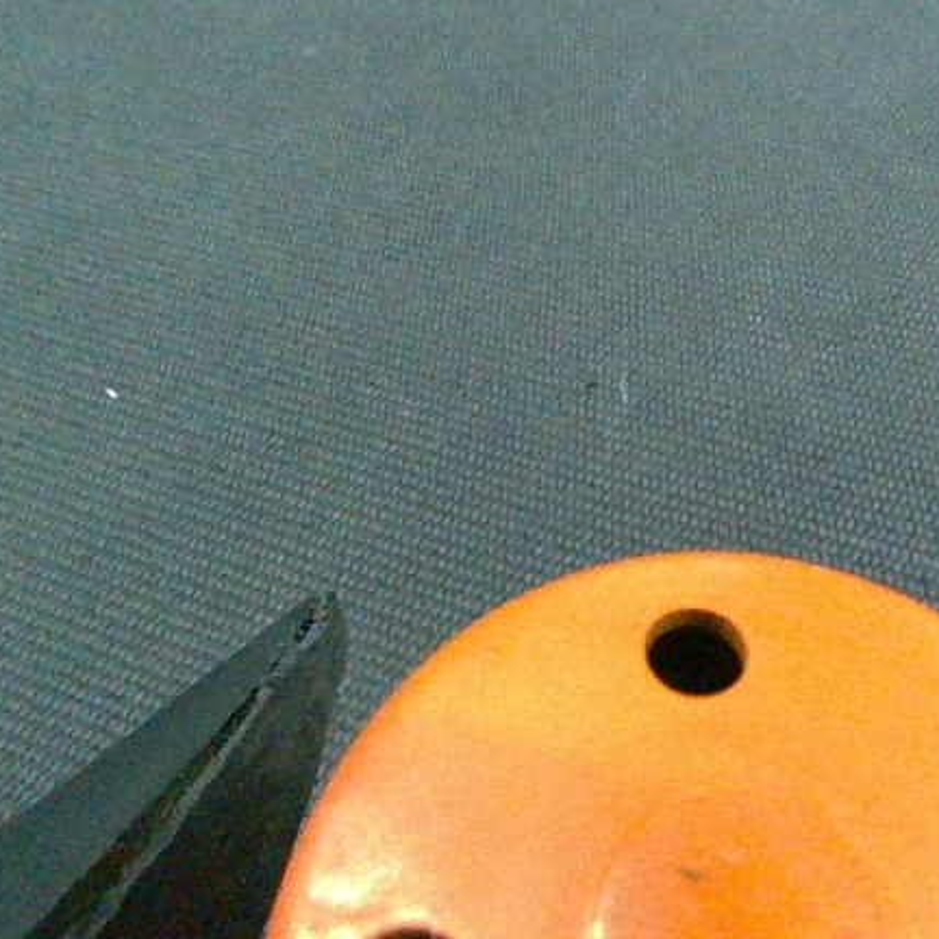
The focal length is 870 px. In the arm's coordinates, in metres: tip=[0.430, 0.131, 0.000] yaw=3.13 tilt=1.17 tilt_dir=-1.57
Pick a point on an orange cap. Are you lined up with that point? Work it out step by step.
Orange cap: at (703, 744)
Going straight down, the gripper lands at: (659, 729)
Offset right in the picture ≈ 0.000 m
Offset up in the picture ≈ -0.022 m
Picture right, in the arm's axes = (cos(yaw), sin(yaw)) = (cos(3.13), sin(3.13)) = (-1.000, 0.012)
Picture up, in the arm's axes = (-sin(yaw), cos(yaw)) = (-0.012, -1.000)
Move = offset right × picture right + offset up × picture up = 0.000 × (-1.000, 0.012) + (-0.022) × (-0.012, -1.000) = (0.000, 0.022) m
New position = tip + move = (0.430, 0.131) + (0.000, 0.022) = (0.430, 0.153) m
Length of the move = √(0.000² + 0.022²) = 0.022 m
Lined up (within 0.02 m)? 0.022 ≥ 0.02, so no
